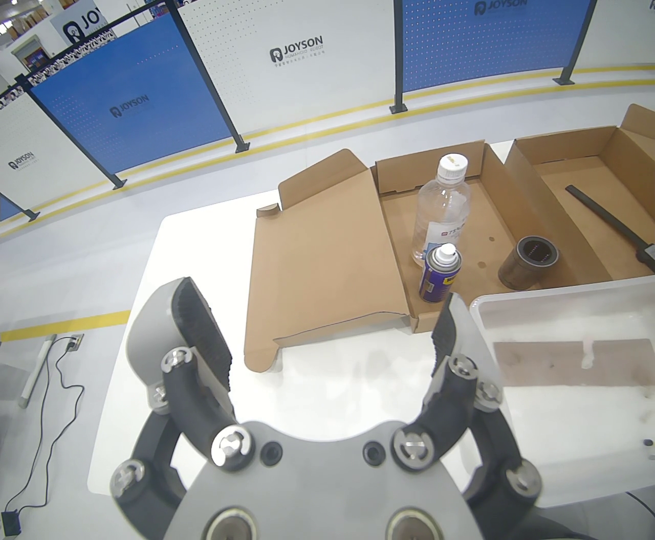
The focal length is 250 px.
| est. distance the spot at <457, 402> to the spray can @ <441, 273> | 10.4 inches |
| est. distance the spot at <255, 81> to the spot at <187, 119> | 28.5 inches |
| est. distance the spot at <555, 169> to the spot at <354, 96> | 83.9 inches |
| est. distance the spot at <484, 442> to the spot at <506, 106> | 104.6 inches |
